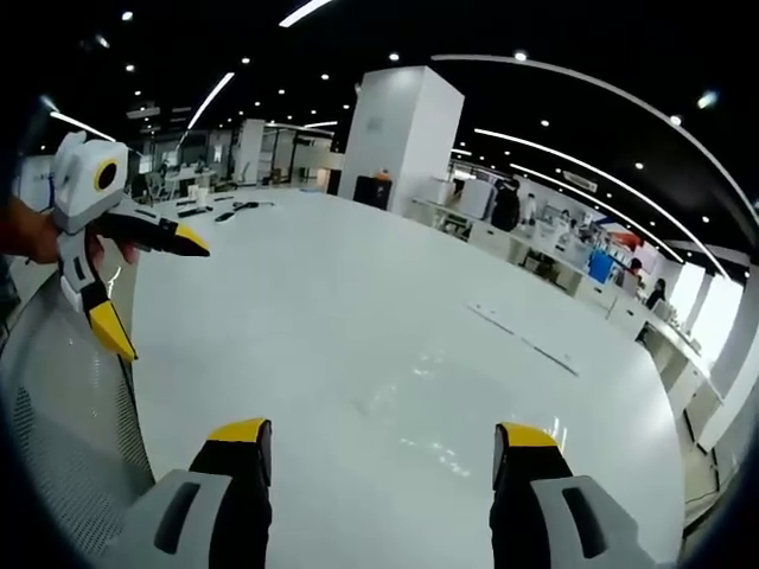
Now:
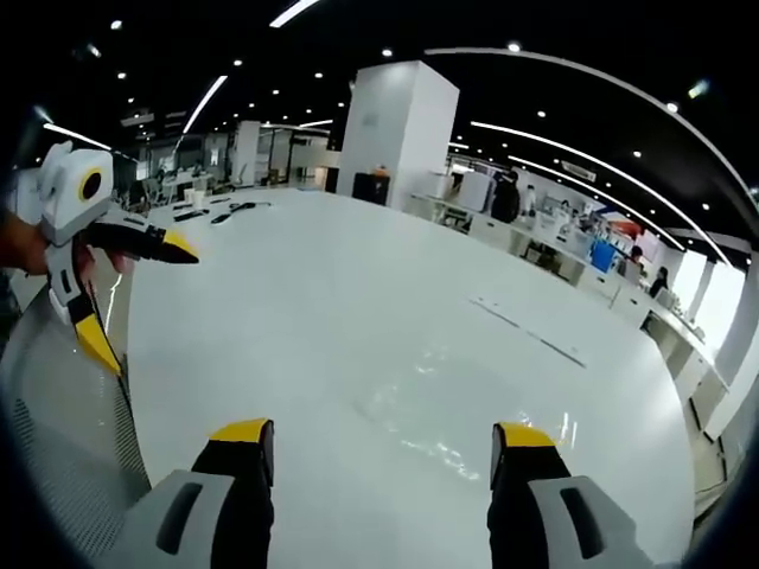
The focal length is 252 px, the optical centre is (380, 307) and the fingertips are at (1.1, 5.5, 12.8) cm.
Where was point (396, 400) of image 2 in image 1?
[394, 400]
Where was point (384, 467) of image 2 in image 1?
[384, 464]
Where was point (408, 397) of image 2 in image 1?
[406, 398]
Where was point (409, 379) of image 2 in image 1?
[407, 381]
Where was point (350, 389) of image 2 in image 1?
[349, 390]
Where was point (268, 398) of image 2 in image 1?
[272, 396]
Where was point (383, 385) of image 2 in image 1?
[382, 386]
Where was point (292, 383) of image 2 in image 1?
[295, 381]
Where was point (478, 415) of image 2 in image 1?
[475, 418]
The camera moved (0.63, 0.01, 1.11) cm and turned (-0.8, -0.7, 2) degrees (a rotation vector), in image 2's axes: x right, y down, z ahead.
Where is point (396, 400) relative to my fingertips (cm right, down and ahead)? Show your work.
Same point in image 1: (394, 400)
Lens distortion: small
Without the rotation = (394, 400) rotated by (0.8, 0.7, -2) degrees = (400, 396)
Disparity in x = 400 − 396 = 4 px, too small to triangulate
Depth ≈ 26.8 cm
Right of the camera ≈ 1.8 cm
Down from the camera ≈ 10.4 cm
From the fingertips = (right, down, depth) − fingertips = (1.8, 10.4, 26.8) − (1.1, 5.5, 12.8) = (0.7, 4.9, 14.0) cm
Between the fingers? no
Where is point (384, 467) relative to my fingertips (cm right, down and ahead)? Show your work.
Same point in image 1: (384, 464)
Lens distortion: too large to triangulate
Depth ≈ 19.4 cm
Right of the camera ≈ 0.4 cm
Down from the camera ≈ 14.5 cm
From the fingertips = (right, down, depth) − fingertips = (0.4, 14.5, 19.4) − (1.1, 5.5, 12.8) = (-0.7, 9.0, 6.6) cm
Between the fingers? no
